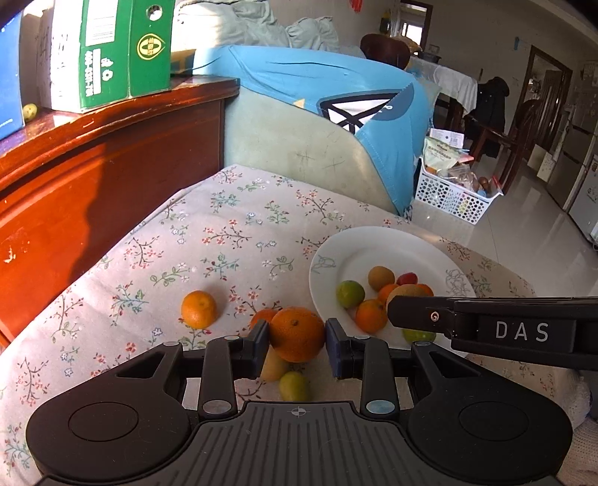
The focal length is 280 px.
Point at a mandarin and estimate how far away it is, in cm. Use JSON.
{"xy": [199, 308], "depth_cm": 22.9}
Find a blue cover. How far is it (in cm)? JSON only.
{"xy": [336, 94], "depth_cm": 34.5}
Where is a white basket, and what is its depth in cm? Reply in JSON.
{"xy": [452, 194], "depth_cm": 112.7}
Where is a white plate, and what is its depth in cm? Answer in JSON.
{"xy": [374, 243], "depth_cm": 34.8}
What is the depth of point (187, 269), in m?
0.294
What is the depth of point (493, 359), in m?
0.245
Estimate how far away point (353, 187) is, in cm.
42.1
